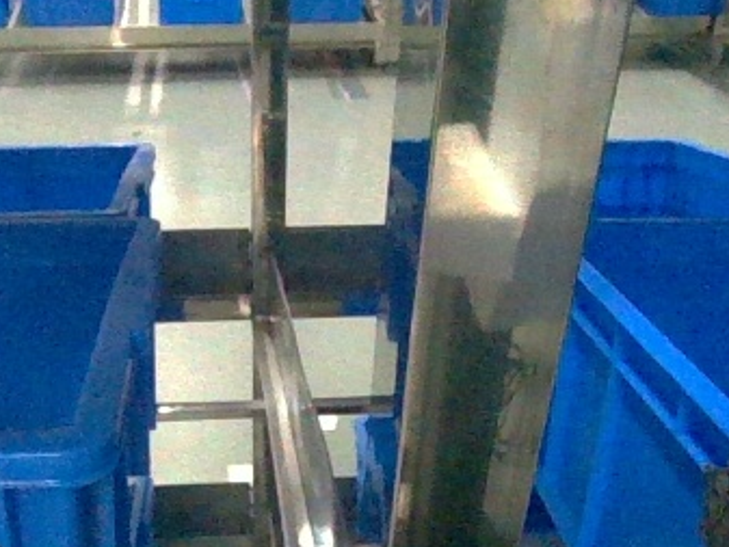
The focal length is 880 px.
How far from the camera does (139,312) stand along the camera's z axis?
448 mm

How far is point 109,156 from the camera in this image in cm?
94.5

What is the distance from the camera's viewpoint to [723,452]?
0.369 meters

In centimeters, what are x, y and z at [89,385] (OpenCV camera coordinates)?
(-11.5, 4.7, 35.5)

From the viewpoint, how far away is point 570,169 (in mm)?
188

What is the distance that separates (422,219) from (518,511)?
0.311 feet

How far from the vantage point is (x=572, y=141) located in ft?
0.606

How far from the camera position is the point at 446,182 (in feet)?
0.611

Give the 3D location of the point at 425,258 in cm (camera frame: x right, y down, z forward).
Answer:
(1.3, -0.3, 19.5)

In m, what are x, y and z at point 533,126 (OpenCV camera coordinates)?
(0.034, -0.030, 0.182)

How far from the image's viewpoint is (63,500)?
32.6 cm

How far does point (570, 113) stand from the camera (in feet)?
0.596

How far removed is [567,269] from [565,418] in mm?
361

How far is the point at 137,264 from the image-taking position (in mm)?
527

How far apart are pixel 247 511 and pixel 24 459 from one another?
3.199 ft

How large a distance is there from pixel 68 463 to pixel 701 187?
0.870 metres
